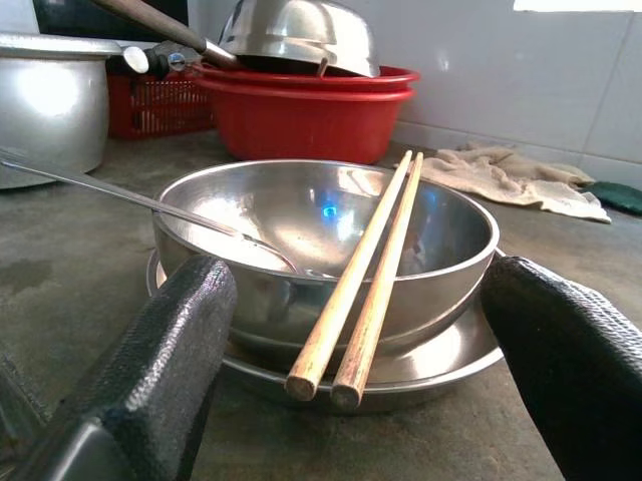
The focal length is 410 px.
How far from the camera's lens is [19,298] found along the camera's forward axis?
8.41 inches

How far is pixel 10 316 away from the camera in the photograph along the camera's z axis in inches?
7.86

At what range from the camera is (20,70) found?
30.2 centimetres

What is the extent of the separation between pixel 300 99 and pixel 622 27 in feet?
1.234

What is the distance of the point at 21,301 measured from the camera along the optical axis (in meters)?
0.211

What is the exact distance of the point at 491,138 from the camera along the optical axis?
56.9 cm

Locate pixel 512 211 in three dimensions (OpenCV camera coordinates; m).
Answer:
(0.186, -0.023, 0.399)

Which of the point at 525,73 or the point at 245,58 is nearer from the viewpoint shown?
the point at 245,58

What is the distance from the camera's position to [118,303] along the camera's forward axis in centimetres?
21.6

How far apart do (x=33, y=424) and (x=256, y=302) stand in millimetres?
110

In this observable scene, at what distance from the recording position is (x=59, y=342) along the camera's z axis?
18.6 cm

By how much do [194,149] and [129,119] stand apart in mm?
100

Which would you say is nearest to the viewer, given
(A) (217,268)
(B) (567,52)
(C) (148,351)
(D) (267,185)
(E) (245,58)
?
(C) (148,351)

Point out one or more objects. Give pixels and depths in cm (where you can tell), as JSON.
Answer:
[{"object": "metal spoon", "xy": [131, 195]}, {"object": "steel bowl", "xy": [331, 230], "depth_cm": 23.1}, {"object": "steel plate", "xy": [441, 366]}]

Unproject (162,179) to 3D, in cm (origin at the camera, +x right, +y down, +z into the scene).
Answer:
(-16.1, -5.5, 40.6)

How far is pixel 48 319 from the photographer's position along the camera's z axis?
200mm

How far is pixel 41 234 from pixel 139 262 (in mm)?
86

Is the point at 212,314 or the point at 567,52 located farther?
the point at 567,52
